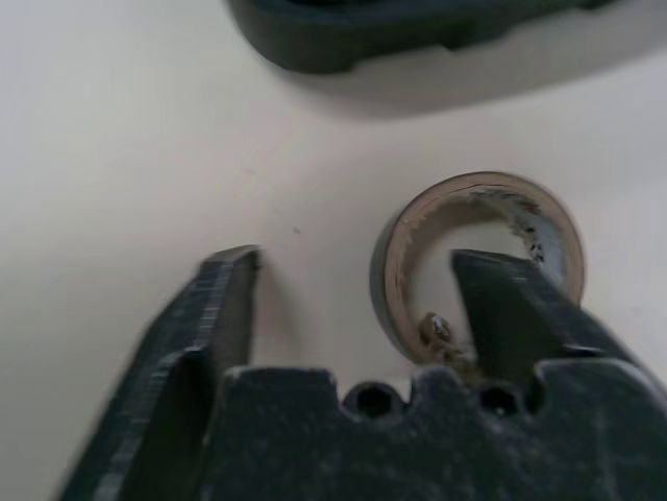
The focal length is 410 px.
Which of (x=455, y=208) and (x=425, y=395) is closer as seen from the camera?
(x=425, y=395)

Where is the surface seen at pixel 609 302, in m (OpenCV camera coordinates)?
(0.075, 0.014, 0.108)

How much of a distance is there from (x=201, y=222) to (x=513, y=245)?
0.08 metres

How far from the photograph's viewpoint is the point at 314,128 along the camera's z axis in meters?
0.11

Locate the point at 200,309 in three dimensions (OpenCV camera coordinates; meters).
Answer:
(-0.022, 0.011, 0.071)

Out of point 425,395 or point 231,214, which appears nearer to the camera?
point 425,395

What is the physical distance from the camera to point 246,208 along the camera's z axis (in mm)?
109

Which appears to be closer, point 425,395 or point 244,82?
point 425,395

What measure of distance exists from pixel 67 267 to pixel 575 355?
11.4 cm

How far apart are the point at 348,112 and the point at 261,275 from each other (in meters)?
0.05

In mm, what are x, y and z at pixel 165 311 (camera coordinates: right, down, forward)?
(-29, 11, 72)

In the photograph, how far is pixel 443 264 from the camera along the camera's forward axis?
10.9cm

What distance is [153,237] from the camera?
0.349 ft

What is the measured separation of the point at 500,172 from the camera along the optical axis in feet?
0.34

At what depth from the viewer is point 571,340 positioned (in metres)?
0.07

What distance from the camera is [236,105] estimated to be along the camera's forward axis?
0.11 metres

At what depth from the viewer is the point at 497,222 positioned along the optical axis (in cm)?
11.1

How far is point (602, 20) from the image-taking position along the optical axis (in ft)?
0.39

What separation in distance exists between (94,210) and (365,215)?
71 millimetres

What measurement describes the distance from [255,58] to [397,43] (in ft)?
0.13

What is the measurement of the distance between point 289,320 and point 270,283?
0.01 metres
